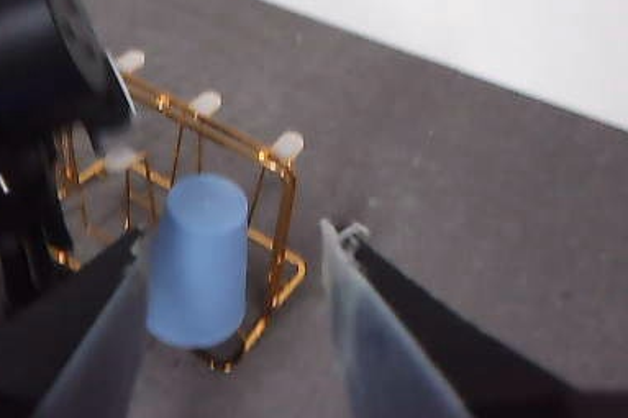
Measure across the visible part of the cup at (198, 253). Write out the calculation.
Physical span: about 12.7 cm
Edge pixels: (195, 347), (201, 175)
Span in the image = sqrt((201 - 195)^2 + (347 - 175)^2) = 172 px
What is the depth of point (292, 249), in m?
0.661
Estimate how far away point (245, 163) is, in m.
0.737
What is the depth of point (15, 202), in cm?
36.3
